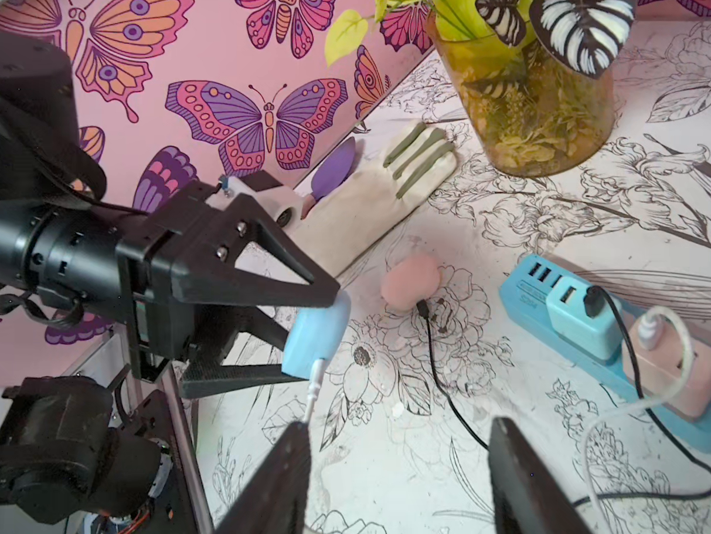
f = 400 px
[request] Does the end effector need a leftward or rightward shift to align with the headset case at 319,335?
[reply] left
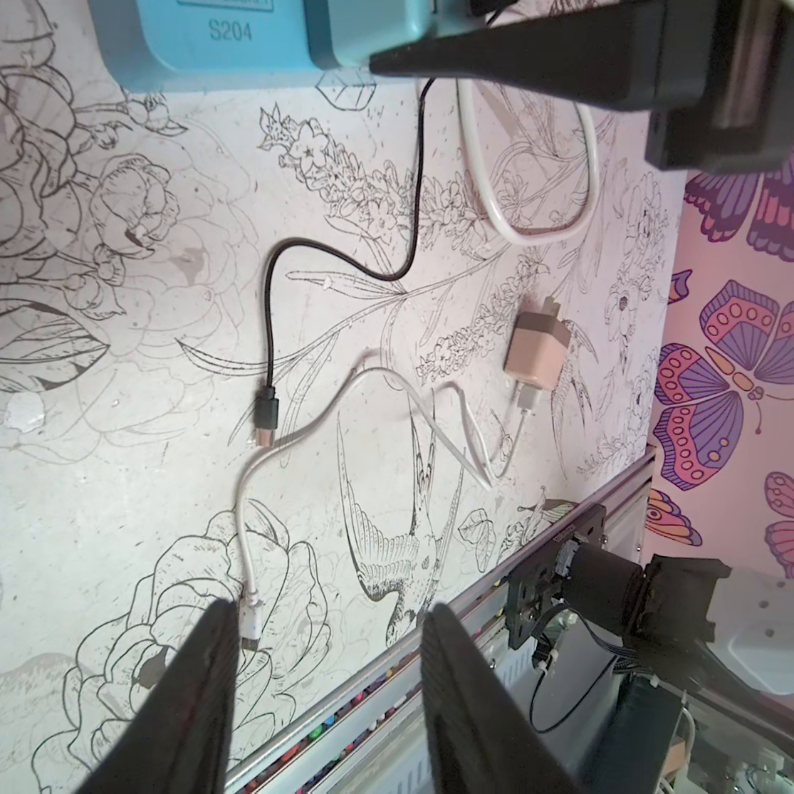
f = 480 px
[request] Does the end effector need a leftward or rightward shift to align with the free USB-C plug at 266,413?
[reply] left
